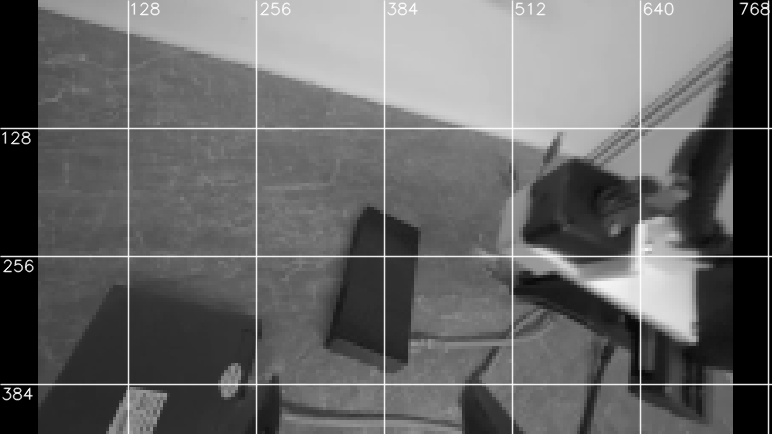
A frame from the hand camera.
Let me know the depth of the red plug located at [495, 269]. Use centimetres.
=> around 22.9 centimetres
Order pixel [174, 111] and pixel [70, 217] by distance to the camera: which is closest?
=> pixel [70, 217]
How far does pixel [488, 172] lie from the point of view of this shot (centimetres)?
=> around 52.8 centimetres
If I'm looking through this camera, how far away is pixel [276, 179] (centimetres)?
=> around 33.1 centimetres
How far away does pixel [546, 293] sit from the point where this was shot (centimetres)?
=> around 21.3 centimetres
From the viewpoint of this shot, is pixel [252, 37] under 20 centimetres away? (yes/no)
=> no
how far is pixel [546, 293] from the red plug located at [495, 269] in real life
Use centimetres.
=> around 3.4 centimetres
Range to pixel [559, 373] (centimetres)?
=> around 36.2 centimetres
